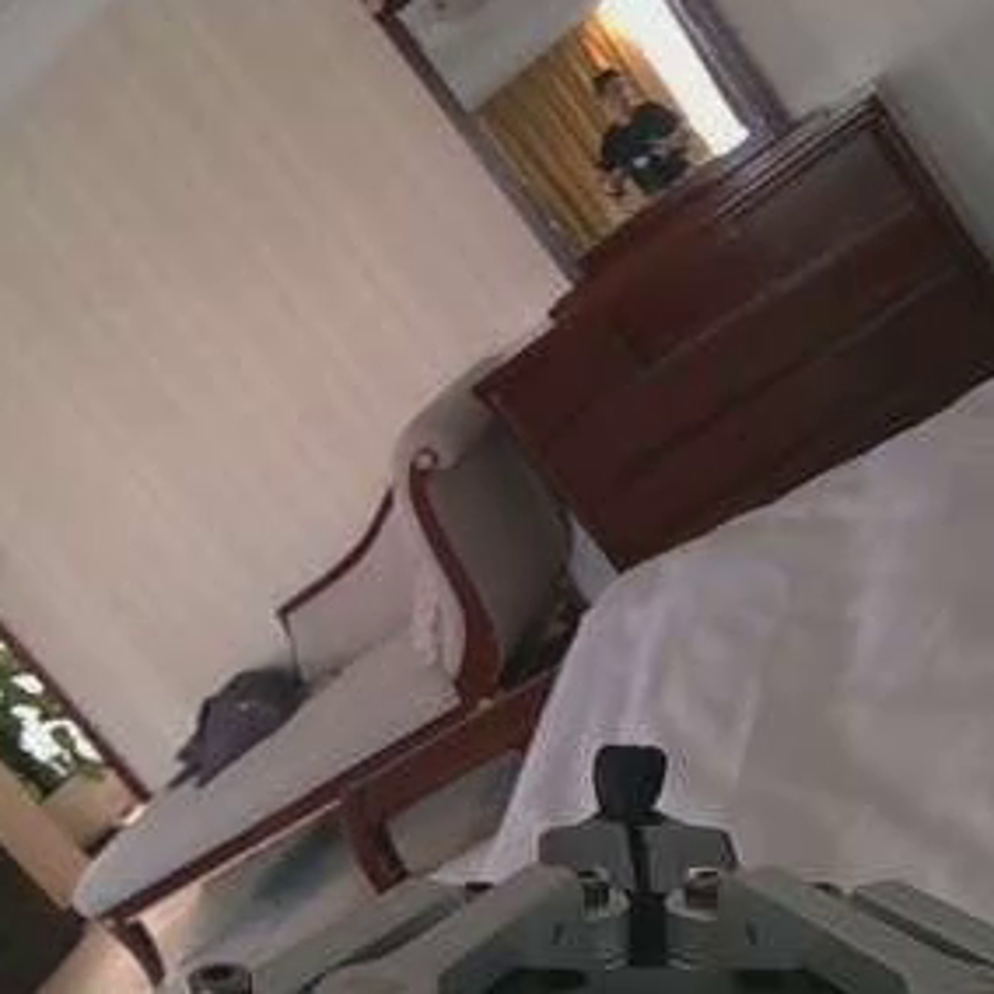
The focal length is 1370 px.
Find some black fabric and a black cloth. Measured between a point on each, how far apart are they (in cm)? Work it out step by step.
Black fabric: pixel (253, 701), depth ≈ 411.0 cm
Black cloth: pixel (642, 148), depth ≈ 349.1 cm
Difference in the image plane ≈ 186.7 cm
Depth difference = 411.0 - 349.1 = 61.9 cm
Straight-line distance = √(difference in the image plane² + depth difference²) = √(186.7² + 61.9²) = 196.7 cm
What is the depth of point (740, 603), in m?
1.477
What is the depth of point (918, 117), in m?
3.334
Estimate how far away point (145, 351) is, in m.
4.074
